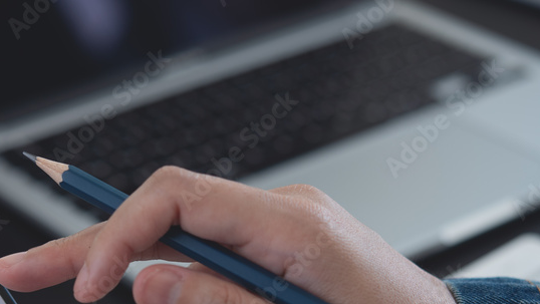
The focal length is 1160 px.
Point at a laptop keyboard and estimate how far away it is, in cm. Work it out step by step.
Pixel: (261, 109)
Edge pixels: (12, 162), (482, 57)
Size in pixels = √((482 - 12)² + (162 - 57)²) = 482 px
Actual size ≈ 23.9 cm
Distance from the camera = focal length · actual size / size in pixels = 1160 · 23.9 / 482 = 57.5 cm
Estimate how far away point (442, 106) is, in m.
0.583
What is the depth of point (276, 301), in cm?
35.6
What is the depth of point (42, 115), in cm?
56.6
